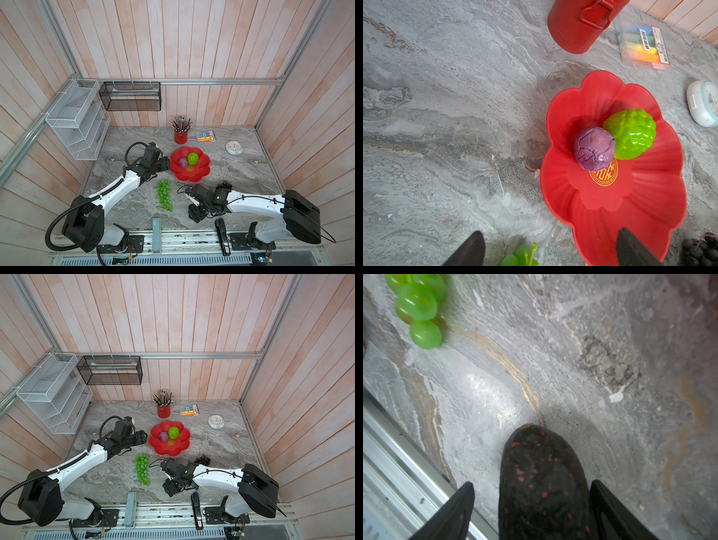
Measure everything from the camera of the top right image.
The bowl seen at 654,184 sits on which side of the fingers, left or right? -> right
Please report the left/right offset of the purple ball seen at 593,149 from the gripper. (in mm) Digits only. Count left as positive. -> -57
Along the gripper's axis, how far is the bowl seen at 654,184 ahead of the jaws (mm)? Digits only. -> 168
